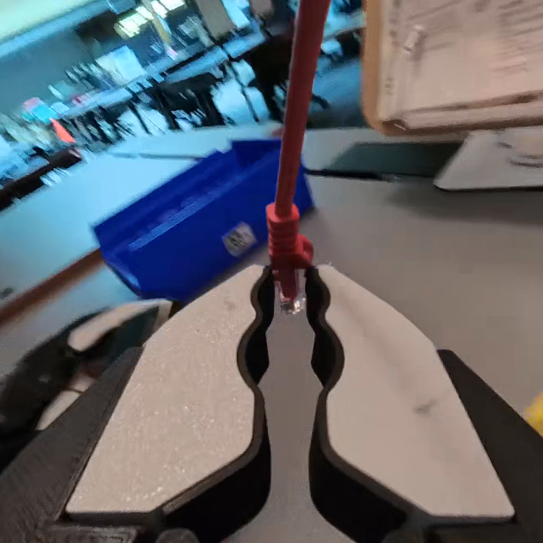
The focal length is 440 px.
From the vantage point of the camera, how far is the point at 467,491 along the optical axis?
0.063m

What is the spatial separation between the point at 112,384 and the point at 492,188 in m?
0.518

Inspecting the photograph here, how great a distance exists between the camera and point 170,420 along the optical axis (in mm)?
77

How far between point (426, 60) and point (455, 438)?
483 millimetres

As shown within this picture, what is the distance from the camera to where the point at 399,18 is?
1.602 feet

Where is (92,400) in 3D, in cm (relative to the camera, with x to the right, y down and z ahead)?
(-3.3, 2.4, 8.2)

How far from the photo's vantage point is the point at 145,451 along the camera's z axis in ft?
0.234

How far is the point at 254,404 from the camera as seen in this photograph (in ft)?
0.262

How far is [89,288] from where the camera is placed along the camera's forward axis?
2.587ft

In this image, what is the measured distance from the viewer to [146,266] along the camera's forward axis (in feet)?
1.795

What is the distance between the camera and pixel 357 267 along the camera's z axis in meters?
0.489

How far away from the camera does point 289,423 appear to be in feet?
1.142

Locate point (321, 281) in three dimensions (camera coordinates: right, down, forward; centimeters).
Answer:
(1.4, 0.3, 11.8)

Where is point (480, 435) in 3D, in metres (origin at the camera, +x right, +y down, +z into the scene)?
(0.036, 0.028, 0.072)
